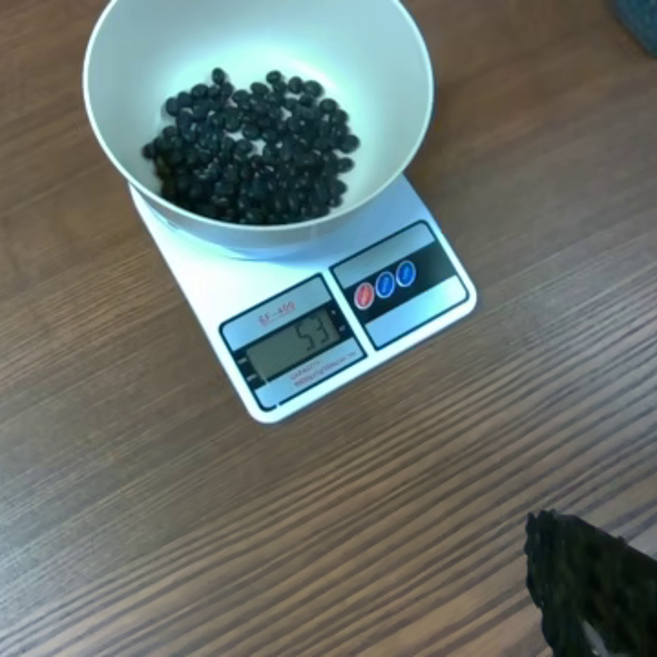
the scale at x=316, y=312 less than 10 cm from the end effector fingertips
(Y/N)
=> N
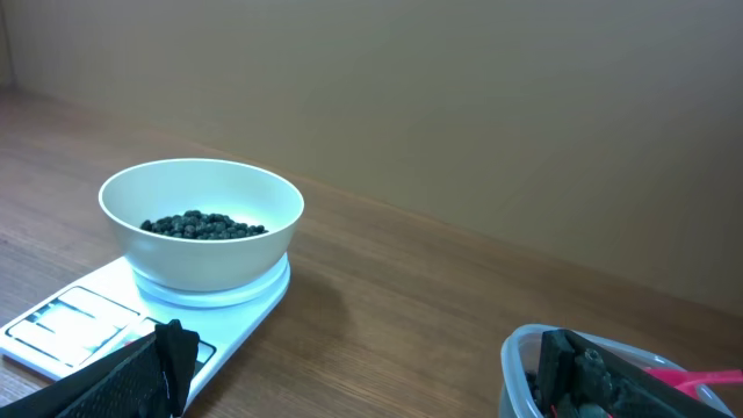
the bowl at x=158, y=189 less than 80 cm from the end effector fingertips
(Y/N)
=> Y
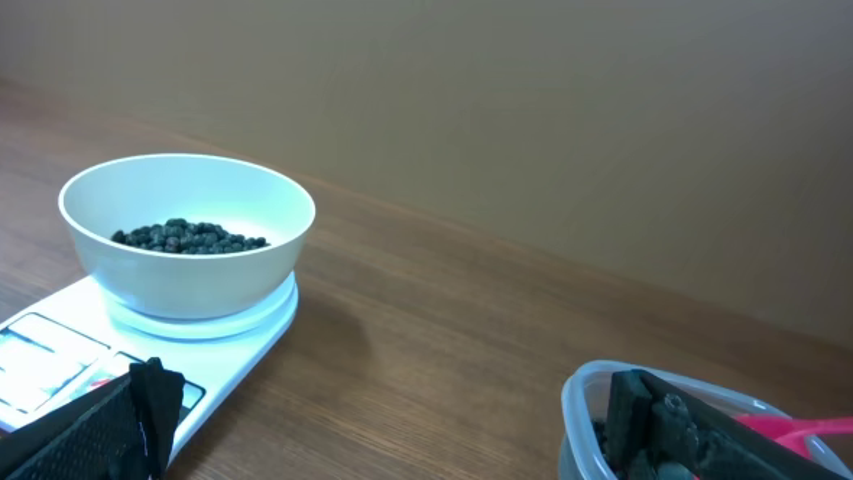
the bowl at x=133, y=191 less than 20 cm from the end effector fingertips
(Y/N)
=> N
